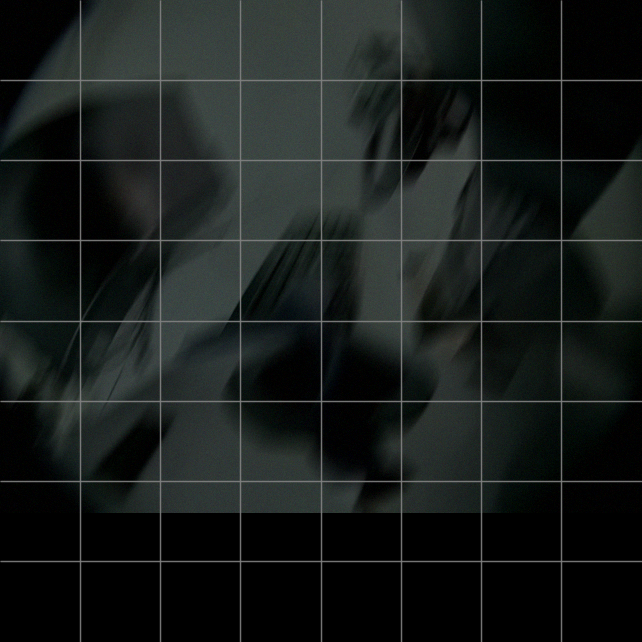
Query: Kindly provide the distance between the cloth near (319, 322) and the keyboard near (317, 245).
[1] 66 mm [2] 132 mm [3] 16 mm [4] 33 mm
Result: [2] 132 mm
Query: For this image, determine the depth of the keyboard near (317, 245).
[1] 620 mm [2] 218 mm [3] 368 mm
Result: [2] 218 mm
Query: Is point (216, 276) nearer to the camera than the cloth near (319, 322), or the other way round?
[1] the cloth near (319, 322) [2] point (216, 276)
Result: [1] the cloth near (319, 322)
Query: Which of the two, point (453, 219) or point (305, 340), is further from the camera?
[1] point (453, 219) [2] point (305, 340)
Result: [1] point (453, 219)
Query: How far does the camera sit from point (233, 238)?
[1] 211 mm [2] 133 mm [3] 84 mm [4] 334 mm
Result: [4] 334 mm
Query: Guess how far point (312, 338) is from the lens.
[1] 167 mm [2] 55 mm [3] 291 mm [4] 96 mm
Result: [4] 96 mm
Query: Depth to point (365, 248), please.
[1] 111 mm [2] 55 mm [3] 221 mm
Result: [3] 221 mm
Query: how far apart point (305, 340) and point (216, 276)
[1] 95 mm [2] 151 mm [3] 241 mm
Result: [3] 241 mm
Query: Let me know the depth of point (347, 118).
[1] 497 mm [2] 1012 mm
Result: [1] 497 mm
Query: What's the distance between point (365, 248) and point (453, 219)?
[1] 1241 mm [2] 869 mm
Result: [2] 869 mm
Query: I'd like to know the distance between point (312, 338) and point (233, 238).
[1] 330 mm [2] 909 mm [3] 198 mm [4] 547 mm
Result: [1] 330 mm
